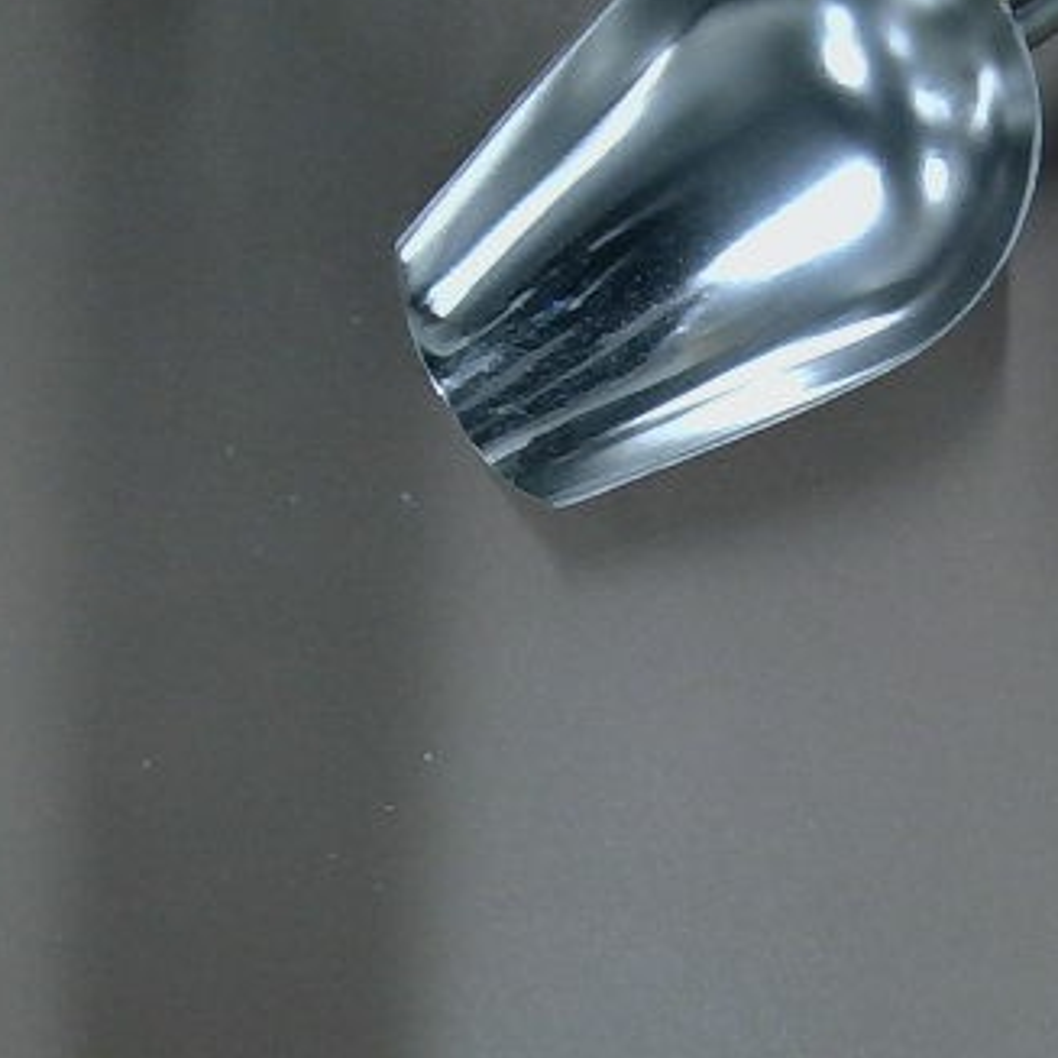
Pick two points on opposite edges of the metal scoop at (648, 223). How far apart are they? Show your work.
Physical span ≈ 14.5 cm
Opposite edges: (411, 325), (1030, 60)
Apparent span = sqrt((1030 - 411)^2 + (325 - 60)^2) = 673 px
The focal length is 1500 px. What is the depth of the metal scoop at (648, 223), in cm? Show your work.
Depth = focal length * physical span / apparent span = 1500 * 14.5 / 673 = 32.3 cm
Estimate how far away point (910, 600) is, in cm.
36.2
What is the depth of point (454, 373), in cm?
34.7
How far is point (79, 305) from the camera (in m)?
0.36
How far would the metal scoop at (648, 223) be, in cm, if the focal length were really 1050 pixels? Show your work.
Depth = focal length * physical span / apparent span = 1050 * 14.5 / 673 = 22.6 cm
